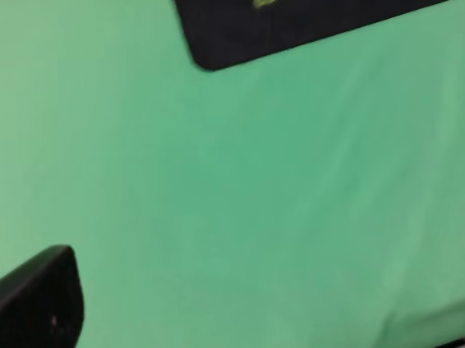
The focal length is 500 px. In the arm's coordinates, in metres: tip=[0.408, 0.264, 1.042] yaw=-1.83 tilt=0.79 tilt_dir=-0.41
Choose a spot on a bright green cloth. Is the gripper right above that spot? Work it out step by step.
Bright green cloth: at (316, 195)
Where the gripper would land: (214, 329)
Offset right in the picture ≈ 0.086 m
Offset up in the picture ≈ 0.111 m
Picture right, in the arm's axes = (cos(yaw), sin(yaw)) = (cos(-1.83), sin(-1.83)) = (-0.256, -0.967)
Picture up, in the arm's axes = (-sin(yaw), cos(yaw)) = (0.967, -0.256)
Move = offset right × picture right + offset up × picture up = 0.086 × (-0.256, -0.967) + 0.111 × (0.967, -0.256) = (0.085, -0.112) m
Goal = tip + move = (0.408, 0.264) + (0.085, -0.112) = (0.493, 0.152) m
Length of the move = √(0.085² + (-0.112)²) = 0.141 m
Lined up (within 0.02 m)? 0.141 ≥ 0.02, so no
